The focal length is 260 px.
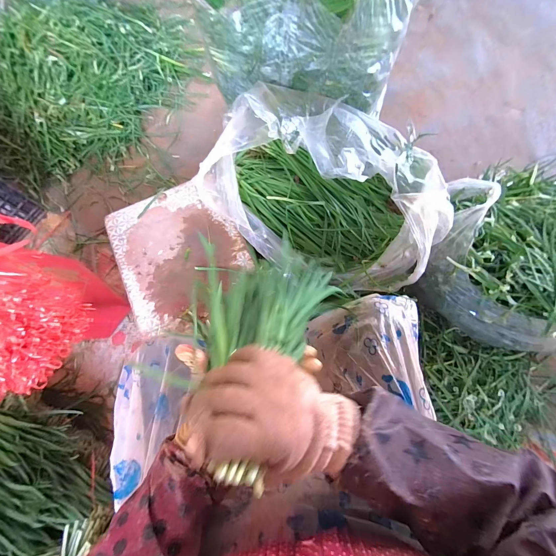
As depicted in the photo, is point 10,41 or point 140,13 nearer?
point 10,41

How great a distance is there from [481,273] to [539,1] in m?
1.541

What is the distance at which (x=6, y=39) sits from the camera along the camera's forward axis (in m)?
0.932

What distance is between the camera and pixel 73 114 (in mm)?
969

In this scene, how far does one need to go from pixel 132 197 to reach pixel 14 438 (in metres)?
0.766

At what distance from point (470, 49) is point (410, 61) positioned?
0.999ft

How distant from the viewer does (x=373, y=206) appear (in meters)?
0.680

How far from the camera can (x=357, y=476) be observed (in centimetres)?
21.2

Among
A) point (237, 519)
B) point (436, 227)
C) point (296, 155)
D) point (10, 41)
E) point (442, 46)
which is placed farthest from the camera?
point (442, 46)

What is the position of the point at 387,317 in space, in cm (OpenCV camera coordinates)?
(18.0, 6.5, 42.9)

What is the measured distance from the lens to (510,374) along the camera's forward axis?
778 millimetres

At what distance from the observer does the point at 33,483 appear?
57.3cm

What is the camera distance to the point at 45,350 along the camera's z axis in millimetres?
493

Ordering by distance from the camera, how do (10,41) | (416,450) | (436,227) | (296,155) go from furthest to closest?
(10,41) → (296,155) → (436,227) → (416,450)

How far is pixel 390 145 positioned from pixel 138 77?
100.1cm

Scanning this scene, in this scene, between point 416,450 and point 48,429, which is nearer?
point 416,450

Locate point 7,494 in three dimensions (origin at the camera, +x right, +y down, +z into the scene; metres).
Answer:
(-0.558, 0.448, 0.541)

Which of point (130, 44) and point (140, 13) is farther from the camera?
point (140, 13)

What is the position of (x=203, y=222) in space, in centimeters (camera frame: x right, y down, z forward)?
(-19.3, -14.2, 67.5)

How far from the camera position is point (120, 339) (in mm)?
857

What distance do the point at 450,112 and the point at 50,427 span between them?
1.689m

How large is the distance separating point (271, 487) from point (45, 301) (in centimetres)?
51.5

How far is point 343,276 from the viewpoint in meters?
0.647
